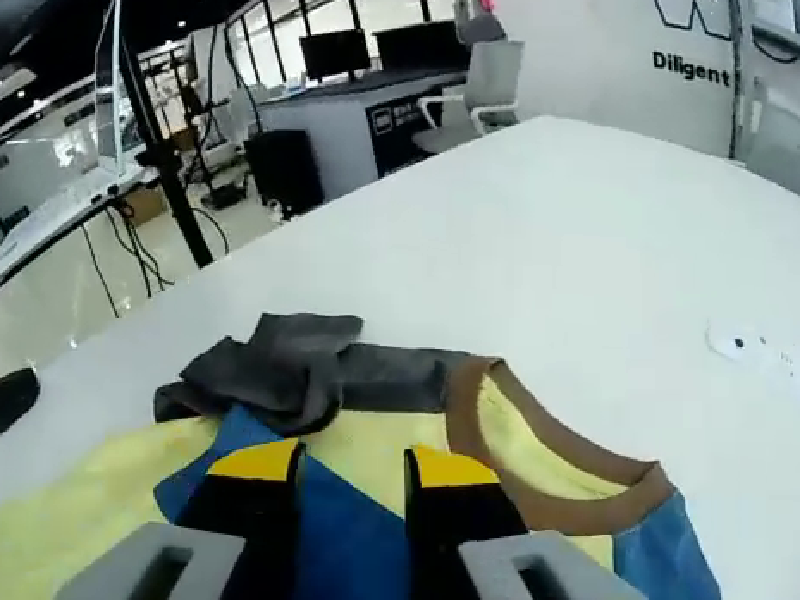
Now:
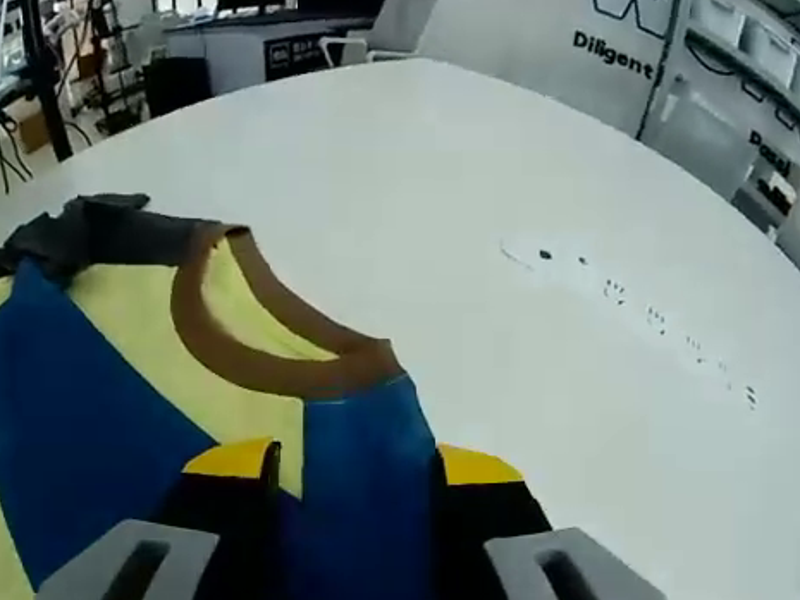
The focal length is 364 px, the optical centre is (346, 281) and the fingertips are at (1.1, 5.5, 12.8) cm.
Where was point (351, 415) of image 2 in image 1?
[644, 538]
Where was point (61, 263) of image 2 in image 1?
[308, 422]
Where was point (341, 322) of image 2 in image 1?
[619, 452]
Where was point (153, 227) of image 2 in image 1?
[391, 365]
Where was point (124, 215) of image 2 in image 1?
[352, 352]
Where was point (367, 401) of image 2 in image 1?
[653, 523]
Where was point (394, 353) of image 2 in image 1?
[663, 472]
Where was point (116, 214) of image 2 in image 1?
[343, 351]
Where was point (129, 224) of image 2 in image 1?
[360, 361]
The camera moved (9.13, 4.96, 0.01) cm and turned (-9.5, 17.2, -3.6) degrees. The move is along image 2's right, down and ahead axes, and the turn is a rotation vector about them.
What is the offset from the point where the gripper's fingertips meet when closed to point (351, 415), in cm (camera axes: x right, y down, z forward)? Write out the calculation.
In image 1: (644, 538)
Lens distortion: too large to triangulate
Estimated depth ~ 14.2 cm
Right of the camera ~ 0.2 cm
Down from the camera ~ 5.5 cm
Offset = (right, down, depth) - fingertips = (0.2, 5.5, 14.2) - (1.1, 5.5, 12.8) = (-0.9, 0.0, 1.4) cm
If I closed now, would that point be between the fingertips? maybe
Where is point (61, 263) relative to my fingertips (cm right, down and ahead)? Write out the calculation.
In image 1: (308, 422)
Lens distortion: too large to triangulate
Estimated depth ~ 18.2 cm
Right of the camera ~ -18.5 cm
Down from the camera ~ -1.2 cm
Offset = (right, down, depth) - fingertips = (-18.5, -1.2, 18.2) - (1.1, 5.5, 12.8) = (-19.6, -6.7, 5.4) cm
If I closed now, would that point be between the fingertips? no
